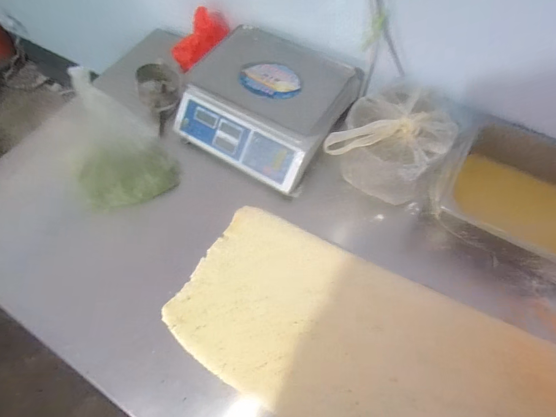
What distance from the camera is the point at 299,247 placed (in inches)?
24.92

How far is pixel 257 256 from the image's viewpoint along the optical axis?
24.86 inches

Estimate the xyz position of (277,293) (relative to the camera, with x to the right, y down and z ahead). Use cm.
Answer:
(0.0, 16.2, 60.3)

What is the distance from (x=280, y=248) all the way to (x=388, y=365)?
0.28 m

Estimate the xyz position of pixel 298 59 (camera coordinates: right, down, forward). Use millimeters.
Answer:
(49, -357, 756)

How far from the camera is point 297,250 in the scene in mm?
632

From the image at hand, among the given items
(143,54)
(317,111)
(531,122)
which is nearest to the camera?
(317,111)

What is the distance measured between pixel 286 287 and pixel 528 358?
41.5 cm

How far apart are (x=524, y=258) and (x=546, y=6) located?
51.7 centimetres

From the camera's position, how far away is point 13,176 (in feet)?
2.67

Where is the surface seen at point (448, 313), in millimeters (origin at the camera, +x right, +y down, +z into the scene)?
(301, 185, 550)

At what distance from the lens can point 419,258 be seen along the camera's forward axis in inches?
27.38

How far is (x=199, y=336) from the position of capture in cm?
57.2

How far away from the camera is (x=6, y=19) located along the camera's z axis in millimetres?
1813

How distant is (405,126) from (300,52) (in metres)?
0.33

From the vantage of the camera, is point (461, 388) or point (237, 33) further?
point (237, 33)

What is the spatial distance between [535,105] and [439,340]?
1.956 feet

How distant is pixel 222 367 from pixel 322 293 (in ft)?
0.72

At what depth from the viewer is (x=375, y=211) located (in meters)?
0.73

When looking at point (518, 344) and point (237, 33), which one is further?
point (237, 33)

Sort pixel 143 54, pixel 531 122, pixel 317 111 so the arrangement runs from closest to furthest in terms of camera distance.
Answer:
pixel 317 111
pixel 531 122
pixel 143 54

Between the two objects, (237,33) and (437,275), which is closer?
(437,275)

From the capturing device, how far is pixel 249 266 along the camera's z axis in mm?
625
